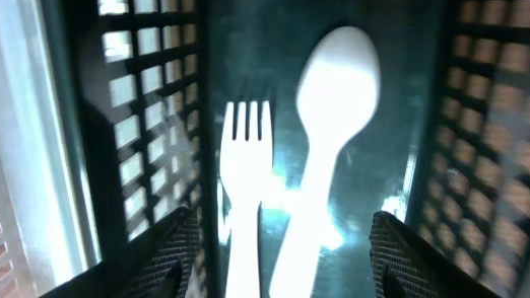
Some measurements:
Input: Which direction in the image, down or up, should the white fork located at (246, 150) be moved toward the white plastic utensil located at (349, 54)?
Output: up
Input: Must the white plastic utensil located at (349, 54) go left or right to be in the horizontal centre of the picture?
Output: left
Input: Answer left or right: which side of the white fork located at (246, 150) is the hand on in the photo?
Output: right
